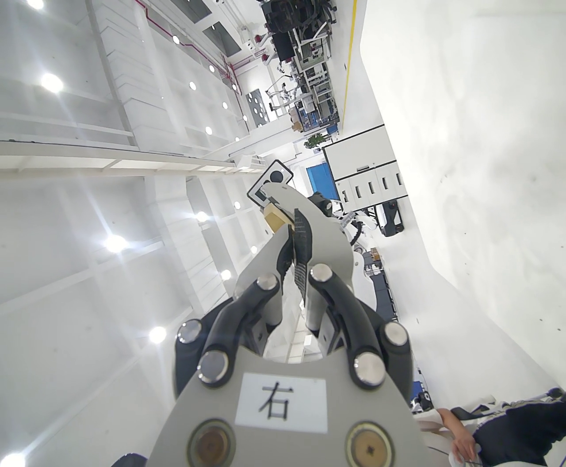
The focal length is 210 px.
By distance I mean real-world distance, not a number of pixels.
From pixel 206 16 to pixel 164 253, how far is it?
545.9 centimetres

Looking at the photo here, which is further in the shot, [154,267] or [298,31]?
[298,31]

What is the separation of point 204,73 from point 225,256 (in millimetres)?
4344

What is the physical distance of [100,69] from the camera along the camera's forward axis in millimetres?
2842

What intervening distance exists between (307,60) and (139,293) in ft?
16.386

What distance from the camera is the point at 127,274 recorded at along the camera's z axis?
2.701 metres

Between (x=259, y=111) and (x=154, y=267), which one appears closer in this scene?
(x=154, y=267)

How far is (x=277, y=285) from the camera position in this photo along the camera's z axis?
3.27 inches

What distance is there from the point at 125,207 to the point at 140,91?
189.4 cm

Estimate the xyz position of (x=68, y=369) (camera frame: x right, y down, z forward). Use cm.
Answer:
(-227.7, 155.0, 193.0)

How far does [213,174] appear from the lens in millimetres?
4682

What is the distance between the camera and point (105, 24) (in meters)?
2.835

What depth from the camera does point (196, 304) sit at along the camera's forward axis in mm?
3481

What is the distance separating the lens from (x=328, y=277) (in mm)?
84

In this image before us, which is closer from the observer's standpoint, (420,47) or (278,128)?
(420,47)

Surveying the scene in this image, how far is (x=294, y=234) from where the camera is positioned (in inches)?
4.76

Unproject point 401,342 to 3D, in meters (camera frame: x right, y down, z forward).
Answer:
(0.036, 0.039, 0.066)
